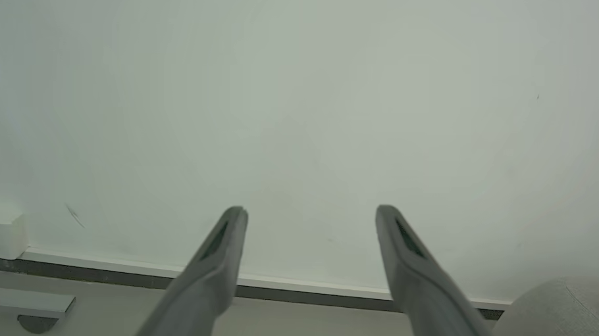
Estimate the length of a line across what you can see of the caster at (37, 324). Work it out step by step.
Real span: about 6.0 cm
Edges: (19, 323), (52, 326)
Span in the image = sqrt((52 - 19)^2 + (326 - 323)^2) = 33 px
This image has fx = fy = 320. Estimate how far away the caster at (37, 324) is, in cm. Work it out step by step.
Depth = focal length * real span / span in the image = 320 * 6.0 / 33 = 58.2 cm
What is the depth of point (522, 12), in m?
0.548
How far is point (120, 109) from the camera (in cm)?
57.0
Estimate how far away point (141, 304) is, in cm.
70.0
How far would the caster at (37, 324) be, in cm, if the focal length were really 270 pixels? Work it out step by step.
Depth = focal length * real span / span in the image = 270 * 6.0 / 33 = 49.1 cm
